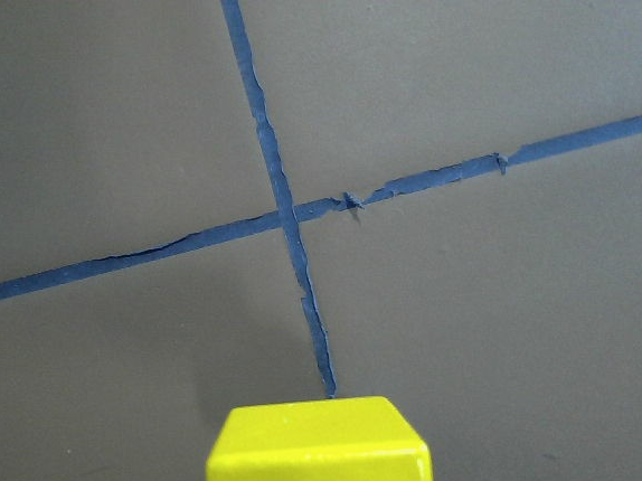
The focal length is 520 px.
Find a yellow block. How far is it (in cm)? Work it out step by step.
Position in the image: (337, 467)
Opposite edges: (207, 467), (431, 467)
Apparent size = 431 − 207 = 224 px
Physical size ≈ 5.2 cm
Distance = focal length × physical size / apparent size = 520 × 5.2 / 224 = 12.1 cm
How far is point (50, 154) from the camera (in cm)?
31.4
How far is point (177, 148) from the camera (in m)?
0.310
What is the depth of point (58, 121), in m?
0.316
